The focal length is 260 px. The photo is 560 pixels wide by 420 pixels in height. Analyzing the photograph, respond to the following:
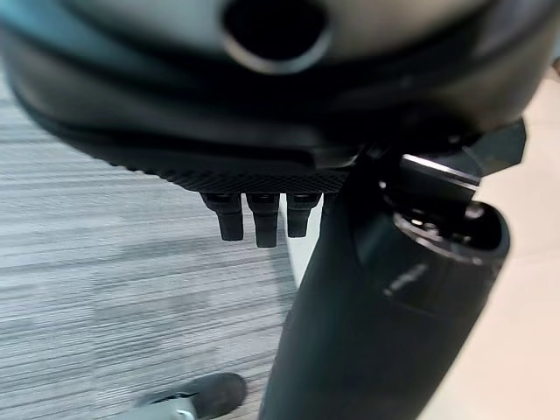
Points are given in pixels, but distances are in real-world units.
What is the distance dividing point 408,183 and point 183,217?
23.78 inches

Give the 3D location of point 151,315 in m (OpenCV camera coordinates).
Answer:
(-0.285, 0.192, 0.537)

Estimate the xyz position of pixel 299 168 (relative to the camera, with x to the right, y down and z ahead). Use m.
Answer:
(0.002, -0.014, 0.070)

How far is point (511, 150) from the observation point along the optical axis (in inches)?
2.60

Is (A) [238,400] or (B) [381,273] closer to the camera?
(B) [381,273]

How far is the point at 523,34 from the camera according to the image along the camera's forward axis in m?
0.043

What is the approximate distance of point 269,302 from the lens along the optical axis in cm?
59.2

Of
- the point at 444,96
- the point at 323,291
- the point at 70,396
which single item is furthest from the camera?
the point at 70,396

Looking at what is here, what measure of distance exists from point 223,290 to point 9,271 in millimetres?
409

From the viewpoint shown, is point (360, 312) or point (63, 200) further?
point (63, 200)

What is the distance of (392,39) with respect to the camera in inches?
1.84

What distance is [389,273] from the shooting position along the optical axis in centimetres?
6.4

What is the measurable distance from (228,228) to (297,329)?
2.91 inches

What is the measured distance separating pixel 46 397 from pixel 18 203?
0.382 meters

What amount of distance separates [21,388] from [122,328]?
0.189 m

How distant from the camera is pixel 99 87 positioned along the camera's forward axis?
51 mm

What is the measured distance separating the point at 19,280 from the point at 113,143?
0.672 m

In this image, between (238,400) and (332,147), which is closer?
(332,147)

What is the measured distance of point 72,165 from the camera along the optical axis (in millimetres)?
581

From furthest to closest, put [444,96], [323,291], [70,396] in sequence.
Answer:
[70,396]
[323,291]
[444,96]

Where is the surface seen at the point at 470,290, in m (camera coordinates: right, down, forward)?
(0.042, 0.017, 0.062)

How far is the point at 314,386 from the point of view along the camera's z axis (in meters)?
0.084

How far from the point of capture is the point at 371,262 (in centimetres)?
6.6
